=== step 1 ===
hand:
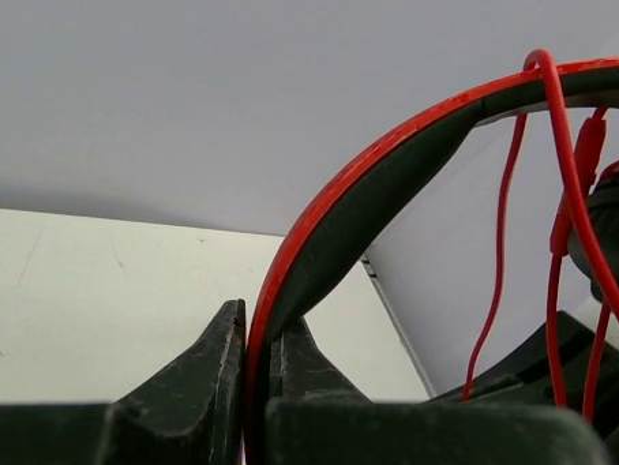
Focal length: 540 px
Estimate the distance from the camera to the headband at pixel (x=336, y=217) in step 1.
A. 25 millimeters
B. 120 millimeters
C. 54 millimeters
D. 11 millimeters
B
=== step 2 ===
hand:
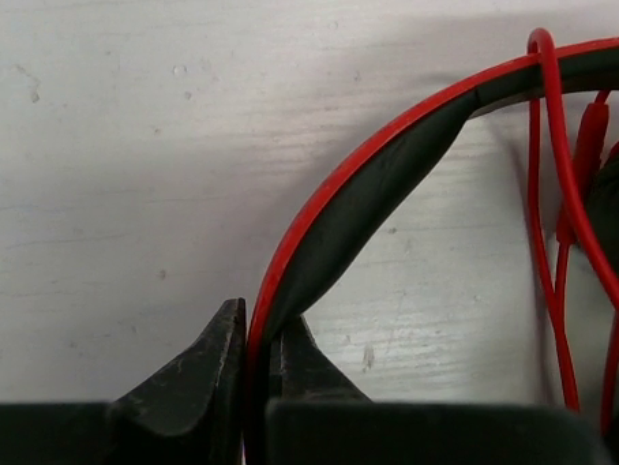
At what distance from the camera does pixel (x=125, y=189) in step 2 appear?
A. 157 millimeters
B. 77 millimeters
A
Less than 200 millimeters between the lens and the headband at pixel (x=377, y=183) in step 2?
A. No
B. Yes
B
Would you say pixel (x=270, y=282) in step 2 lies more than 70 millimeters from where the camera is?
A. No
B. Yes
B
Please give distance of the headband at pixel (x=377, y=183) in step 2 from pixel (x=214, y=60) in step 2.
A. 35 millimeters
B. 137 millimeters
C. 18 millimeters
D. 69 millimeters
D
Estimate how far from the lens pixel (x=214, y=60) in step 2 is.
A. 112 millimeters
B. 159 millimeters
B
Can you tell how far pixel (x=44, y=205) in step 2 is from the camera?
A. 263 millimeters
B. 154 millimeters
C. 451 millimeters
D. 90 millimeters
B
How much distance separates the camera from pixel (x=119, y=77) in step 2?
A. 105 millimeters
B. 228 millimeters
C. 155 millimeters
C
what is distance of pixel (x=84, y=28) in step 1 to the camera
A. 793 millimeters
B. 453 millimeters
B
